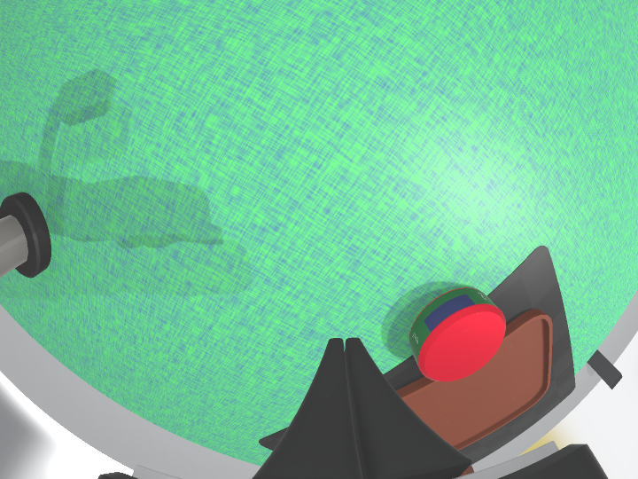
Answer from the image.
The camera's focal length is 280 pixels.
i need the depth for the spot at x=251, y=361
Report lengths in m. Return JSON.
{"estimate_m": 0.231}
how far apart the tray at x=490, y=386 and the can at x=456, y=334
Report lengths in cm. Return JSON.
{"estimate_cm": 17.2}
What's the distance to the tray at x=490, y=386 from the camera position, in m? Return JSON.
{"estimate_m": 0.263}
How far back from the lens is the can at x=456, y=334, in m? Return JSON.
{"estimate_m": 0.185}
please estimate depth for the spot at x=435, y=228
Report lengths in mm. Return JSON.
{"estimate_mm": 193}
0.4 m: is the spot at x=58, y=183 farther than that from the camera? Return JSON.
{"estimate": false}
